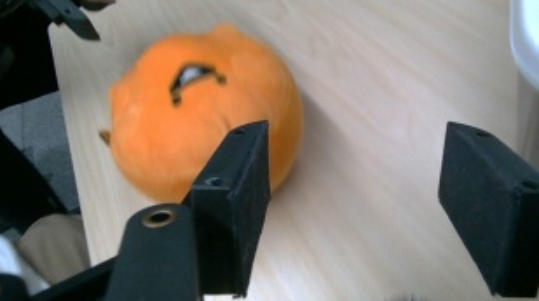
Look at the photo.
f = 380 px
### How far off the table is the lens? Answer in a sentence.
The camera is 229 mm above the table.

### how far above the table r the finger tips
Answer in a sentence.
To bring its tips level with the table, the hand must descend 140 mm.

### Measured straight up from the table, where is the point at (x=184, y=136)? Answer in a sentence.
The point at (x=184, y=136) is 90 mm above the table.

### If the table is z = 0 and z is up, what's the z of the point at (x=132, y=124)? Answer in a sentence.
Relative to the table, the height of the point at (x=132, y=124) is 90 mm.

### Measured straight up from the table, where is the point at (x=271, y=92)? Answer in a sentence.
Relative to the table, the height of the point at (x=271, y=92) is 81 mm.

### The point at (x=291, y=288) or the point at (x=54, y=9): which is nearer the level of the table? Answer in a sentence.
The one that's lower is the point at (x=291, y=288).

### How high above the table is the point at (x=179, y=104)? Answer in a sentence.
Relative to the table, the height of the point at (x=179, y=104) is 99 mm.

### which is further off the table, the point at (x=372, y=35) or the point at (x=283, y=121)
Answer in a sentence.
Of the point at (x=372, y=35) and the point at (x=283, y=121), the point at (x=283, y=121) is higher.

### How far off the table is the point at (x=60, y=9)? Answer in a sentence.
Measured up from the table, the point at (x=60, y=9) is at 137 mm.

